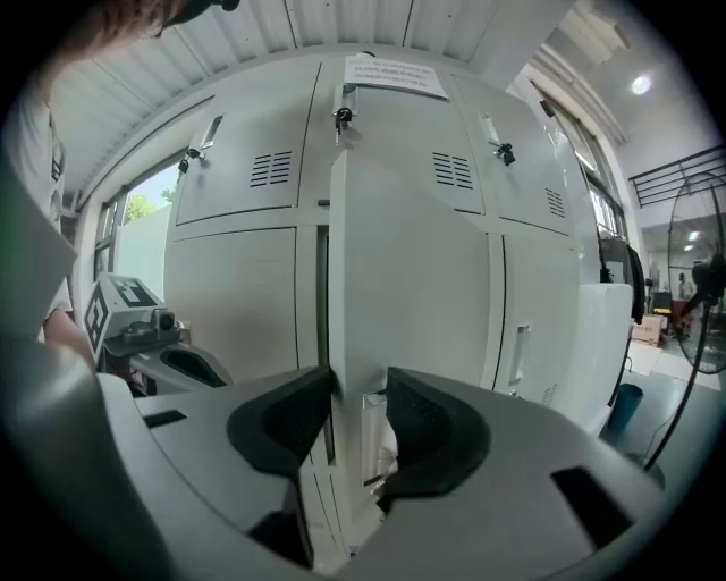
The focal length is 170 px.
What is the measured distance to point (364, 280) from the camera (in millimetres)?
98

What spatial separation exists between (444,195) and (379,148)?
123 mm

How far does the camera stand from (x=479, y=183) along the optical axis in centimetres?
22.9

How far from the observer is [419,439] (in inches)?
2.37

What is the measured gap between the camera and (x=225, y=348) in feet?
0.74

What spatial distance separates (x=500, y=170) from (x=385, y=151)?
0.732ft

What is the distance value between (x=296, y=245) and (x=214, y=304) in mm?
169

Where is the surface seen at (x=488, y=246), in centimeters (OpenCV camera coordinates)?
(19.9, -6.2, 23.2)

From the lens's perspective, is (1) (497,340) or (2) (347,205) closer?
(2) (347,205)

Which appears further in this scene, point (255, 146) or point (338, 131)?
point (255, 146)

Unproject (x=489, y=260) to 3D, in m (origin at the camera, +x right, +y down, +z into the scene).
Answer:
(0.196, -0.039, 0.228)

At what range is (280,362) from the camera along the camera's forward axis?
0.747 ft

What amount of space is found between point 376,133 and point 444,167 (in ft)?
0.40

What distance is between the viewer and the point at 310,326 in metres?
0.23

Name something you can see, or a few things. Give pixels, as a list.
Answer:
- door (408,285)

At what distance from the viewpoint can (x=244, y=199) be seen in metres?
0.22

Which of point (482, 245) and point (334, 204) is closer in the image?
point (334, 204)

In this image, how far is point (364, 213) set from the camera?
0.10 m
